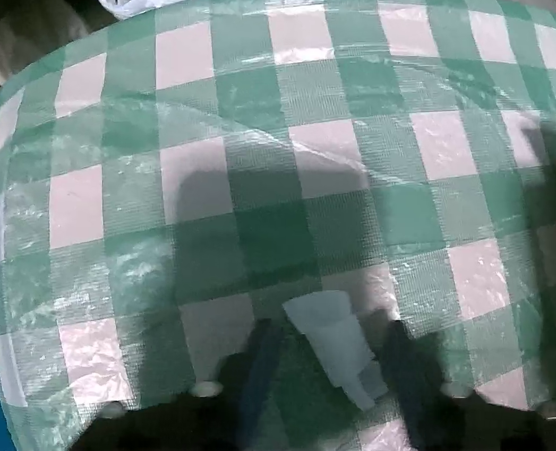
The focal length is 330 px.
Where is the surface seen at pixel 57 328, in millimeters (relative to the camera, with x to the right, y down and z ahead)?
(-100, 43, 115)

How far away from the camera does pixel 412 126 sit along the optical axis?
14.2cm

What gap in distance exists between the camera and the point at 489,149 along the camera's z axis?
14.0 centimetres

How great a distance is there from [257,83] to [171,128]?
0.045 meters

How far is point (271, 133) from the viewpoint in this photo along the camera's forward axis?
0.462 feet

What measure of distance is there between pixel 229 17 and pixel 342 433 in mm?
205

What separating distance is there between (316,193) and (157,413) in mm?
102

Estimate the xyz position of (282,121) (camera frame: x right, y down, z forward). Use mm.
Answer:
(1, -47, 142)

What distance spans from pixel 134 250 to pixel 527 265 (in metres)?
0.187

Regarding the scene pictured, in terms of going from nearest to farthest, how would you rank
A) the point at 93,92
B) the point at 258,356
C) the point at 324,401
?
the point at 258,356
the point at 324,401
the point at 93,92

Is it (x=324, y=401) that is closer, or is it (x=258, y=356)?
(x=258, y=356)

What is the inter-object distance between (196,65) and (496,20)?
0.596 feet

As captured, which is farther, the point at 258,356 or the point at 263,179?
the point at 263,179

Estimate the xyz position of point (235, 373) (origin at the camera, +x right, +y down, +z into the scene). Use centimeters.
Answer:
(-1.3, 4.2, 8.6)

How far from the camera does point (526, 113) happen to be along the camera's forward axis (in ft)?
0.465

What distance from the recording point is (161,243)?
13.0 centimetres

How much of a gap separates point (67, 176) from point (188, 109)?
0.067 meters

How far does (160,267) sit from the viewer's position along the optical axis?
0.420 feet

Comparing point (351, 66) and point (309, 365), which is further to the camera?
point (351, 66)

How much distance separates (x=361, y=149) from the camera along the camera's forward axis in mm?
140

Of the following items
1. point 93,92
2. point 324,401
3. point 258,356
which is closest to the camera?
point 258,356

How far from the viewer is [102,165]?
0.135 meters

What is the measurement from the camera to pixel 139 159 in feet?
0.448
